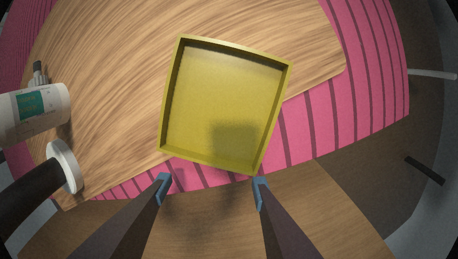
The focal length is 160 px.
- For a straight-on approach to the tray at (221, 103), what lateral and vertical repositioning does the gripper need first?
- Translate 1 centimeter to the right and 5 centimeters up.
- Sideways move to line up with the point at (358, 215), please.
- Something like 36 centimeters to the right.
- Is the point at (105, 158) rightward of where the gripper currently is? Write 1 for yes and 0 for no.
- 0
